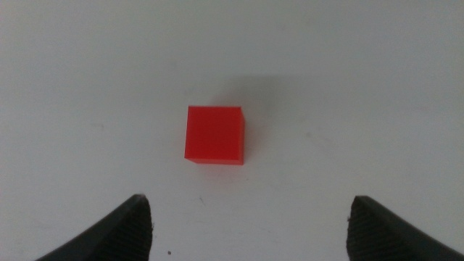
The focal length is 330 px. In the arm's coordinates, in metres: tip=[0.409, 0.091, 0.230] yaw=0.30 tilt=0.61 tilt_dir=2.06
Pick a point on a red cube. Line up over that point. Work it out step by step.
Red cube: at (214, 122)
Going straight down, the gripper lands at: (267, 213)
Error right in the picture ≈ -0.042 m
Error up in the picture ≈ 0.077 m
Picture right, in the arm's axes = (cos(yaw), sin(yaw)) = (cos(0.30), sin(0.30)) = (0.955, 0.296)
Picture up, in the arm's axes = (-sin(yaw), cos(yaw)) = (-0.296, 0.955)
Move = error right × picture right + error up × picture up = -0.042 × (0.955, 0.296) + 0.077 × (-0.296, 0.955) = (-0.063, 0.061) m
New position = tip + move = (0.409, 0.091) + (-0.063, 0.061) = (0.346, 0.152) m
Length of the move = √((-0.063)² + 0.061²) = 0.088 m
Already lined up (within 0.02 m)? 0.088 ≥ 0.02, so no
